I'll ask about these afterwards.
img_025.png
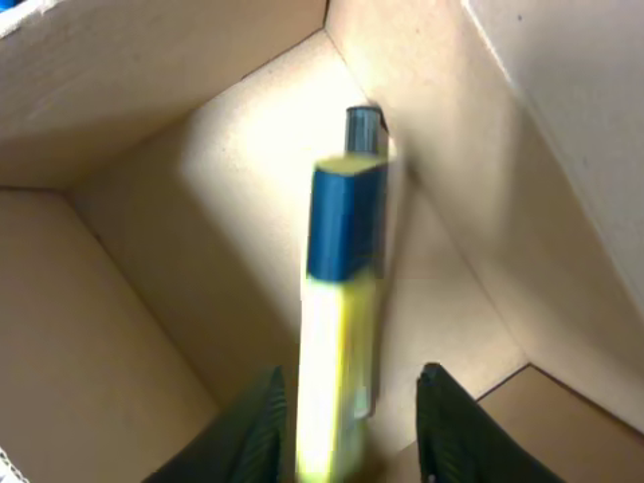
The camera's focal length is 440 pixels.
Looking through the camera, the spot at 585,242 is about 11 cm away.
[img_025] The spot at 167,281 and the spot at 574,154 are 16 cm apart.
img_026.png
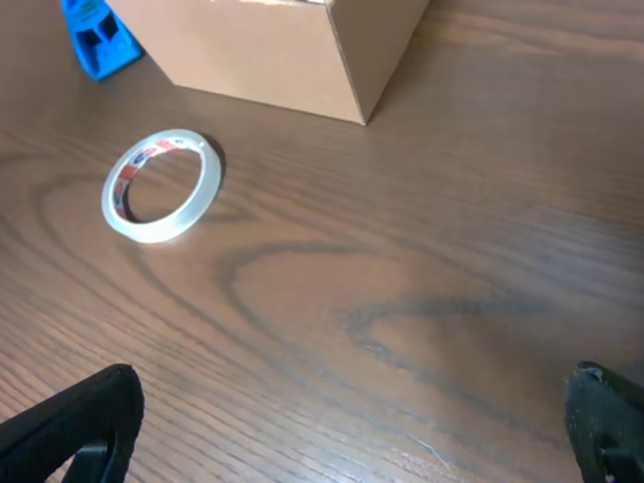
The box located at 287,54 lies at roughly 28 cm from the camera.
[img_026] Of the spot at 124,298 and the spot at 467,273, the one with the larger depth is the spot at 124,298.
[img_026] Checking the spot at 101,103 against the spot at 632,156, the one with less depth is the spot at 632,156.
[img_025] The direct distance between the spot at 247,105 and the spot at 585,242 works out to 14 cm.
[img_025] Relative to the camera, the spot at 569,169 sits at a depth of 10 cm.
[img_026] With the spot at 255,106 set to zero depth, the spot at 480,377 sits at -13 cm.
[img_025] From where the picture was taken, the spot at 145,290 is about 19 cm away.
